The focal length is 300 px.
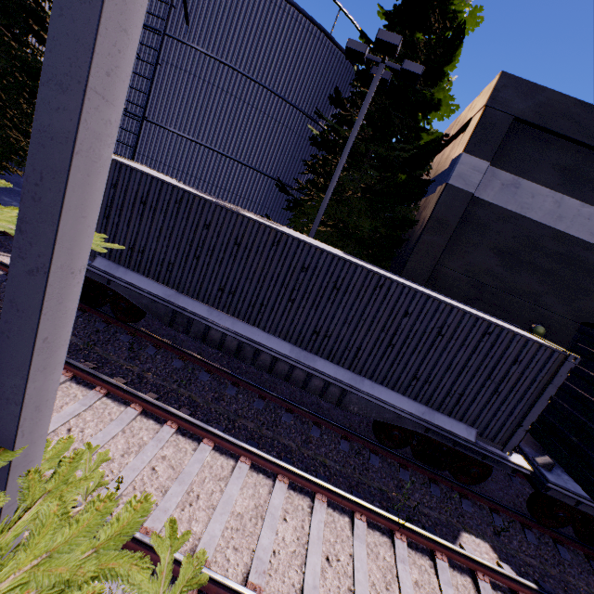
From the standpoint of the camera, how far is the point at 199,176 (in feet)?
41.9

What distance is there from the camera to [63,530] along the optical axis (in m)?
1.06

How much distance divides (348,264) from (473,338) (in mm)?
3181

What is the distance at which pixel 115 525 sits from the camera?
1092mm

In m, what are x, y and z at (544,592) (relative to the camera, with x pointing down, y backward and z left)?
(5.17, -5.19, -4.32)

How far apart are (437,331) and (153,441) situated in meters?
6.07

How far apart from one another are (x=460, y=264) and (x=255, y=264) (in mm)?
7746

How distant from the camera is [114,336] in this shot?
7.66m

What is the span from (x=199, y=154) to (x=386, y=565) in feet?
46.2

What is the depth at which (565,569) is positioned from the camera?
644 cm

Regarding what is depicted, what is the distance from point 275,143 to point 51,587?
14673 millimetres

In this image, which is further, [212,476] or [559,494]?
[559,494]

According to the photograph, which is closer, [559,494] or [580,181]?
[559,494]

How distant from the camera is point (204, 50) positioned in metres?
11.4

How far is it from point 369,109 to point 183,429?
38.1 ft

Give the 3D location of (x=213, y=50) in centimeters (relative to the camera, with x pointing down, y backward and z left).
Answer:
(-953, -1149, 321)

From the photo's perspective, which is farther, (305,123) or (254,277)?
(305,123)

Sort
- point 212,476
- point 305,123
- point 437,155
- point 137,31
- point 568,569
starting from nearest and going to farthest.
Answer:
point 137,31 → point 212,476 → point 568,569 → point 305,123 → point 437,155

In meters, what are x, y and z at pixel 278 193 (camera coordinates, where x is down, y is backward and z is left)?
(-5.03, -14.43, 0.88)

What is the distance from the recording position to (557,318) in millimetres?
10469

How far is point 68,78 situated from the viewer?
990 millimetres

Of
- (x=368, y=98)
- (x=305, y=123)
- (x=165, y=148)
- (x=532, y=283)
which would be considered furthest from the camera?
(x=305, y=123)

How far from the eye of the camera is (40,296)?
1.17 metres
